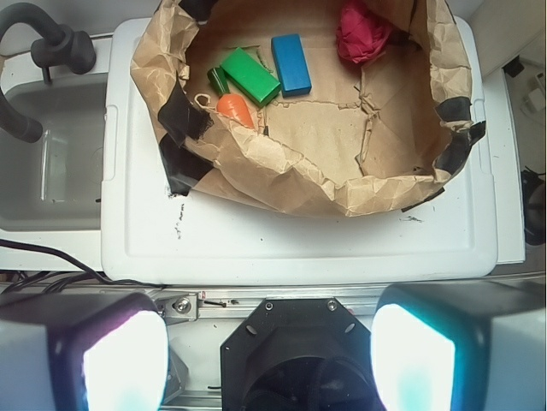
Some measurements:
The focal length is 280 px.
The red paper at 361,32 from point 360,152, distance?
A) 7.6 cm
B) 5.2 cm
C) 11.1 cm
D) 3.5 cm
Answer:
C)
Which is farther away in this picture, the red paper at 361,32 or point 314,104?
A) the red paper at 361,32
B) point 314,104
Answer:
B)
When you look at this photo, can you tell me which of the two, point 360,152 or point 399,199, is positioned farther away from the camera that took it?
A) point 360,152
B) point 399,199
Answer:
A)
